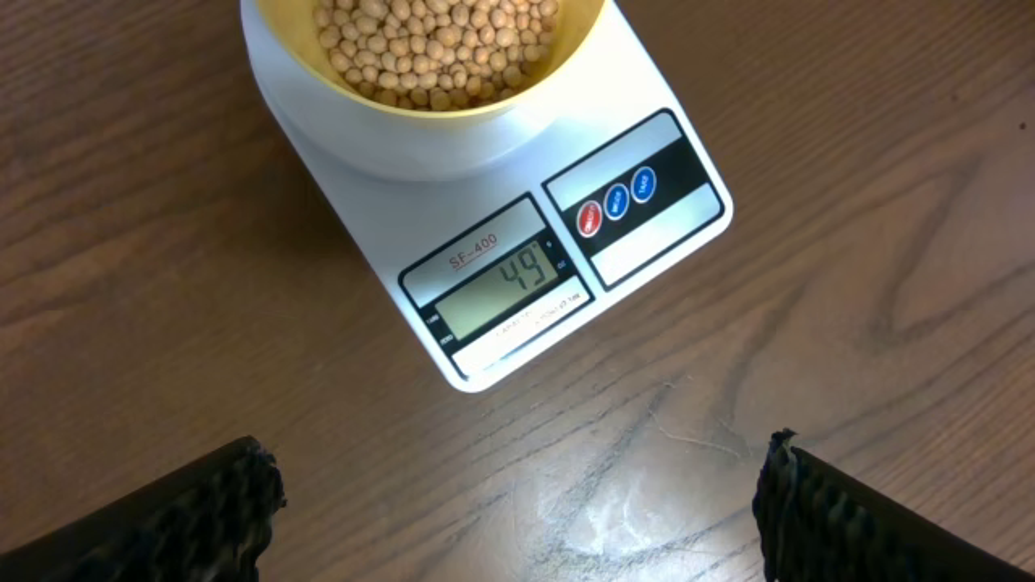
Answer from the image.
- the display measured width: 1.8 cm
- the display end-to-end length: 5.1 cm
